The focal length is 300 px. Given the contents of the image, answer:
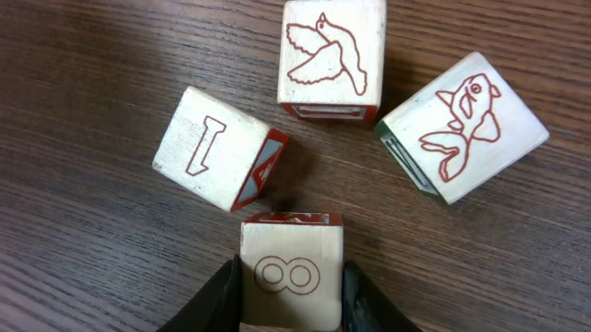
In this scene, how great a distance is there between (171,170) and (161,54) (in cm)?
6.4

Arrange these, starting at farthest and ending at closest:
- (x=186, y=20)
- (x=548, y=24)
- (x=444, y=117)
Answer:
1. (x=186, y=20)
2. (x=548, y=24)
3. (x=444, y=117)

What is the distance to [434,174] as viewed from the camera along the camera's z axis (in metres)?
0.079

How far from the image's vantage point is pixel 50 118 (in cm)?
13.8

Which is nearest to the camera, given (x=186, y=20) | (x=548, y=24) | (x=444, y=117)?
(x=444, y=117)

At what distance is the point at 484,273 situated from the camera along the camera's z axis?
105mm

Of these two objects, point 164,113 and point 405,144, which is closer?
point 405,144

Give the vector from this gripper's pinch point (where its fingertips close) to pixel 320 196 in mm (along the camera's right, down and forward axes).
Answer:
(11, -23, 20)

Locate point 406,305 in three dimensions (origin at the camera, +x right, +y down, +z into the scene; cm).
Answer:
(4.2, 5.2, 10.9)

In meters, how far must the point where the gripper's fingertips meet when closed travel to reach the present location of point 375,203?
0.041

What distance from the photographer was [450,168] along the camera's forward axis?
79 mm

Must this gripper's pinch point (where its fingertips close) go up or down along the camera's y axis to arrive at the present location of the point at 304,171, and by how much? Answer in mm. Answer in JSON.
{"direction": "up", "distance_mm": 32}

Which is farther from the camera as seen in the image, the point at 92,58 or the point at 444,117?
the point at 92,58

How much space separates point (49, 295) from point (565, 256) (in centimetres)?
20.9

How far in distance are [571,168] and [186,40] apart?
0.497 ft

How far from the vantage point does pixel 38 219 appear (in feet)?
0.454

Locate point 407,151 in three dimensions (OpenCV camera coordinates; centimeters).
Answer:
(3.1, -0.4, 8.1)

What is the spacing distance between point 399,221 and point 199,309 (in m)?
0.076

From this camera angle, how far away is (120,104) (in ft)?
0.431

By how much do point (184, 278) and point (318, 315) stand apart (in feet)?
0.220

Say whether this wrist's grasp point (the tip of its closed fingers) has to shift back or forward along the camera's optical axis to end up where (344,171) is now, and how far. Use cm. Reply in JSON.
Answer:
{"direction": "forward", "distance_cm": 1.9}

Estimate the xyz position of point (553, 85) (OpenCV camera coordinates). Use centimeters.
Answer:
(8.9, -2.7, 10.2)

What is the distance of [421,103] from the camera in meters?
0.080

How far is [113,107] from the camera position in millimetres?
132

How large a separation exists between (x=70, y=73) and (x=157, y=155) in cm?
8.4

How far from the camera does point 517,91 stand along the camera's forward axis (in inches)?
4.07
